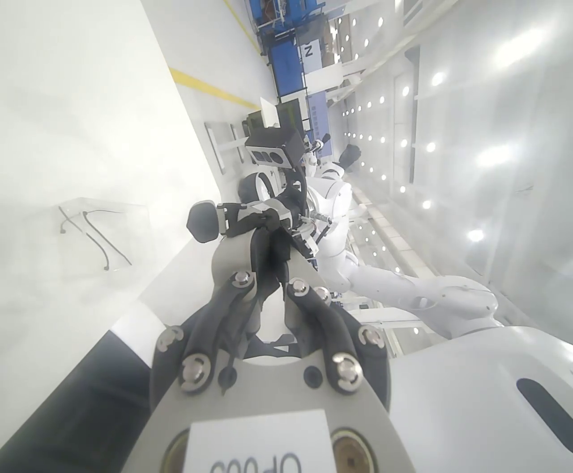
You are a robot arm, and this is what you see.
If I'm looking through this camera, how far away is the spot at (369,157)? Around 6456 mm
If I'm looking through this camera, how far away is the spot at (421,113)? Around 4805 mm
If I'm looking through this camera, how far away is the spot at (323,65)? Around 5319 mm
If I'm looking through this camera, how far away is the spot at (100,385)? Around 533 mm
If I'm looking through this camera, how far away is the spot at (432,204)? Around 4904 mm
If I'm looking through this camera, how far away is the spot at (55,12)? Around 269 mm
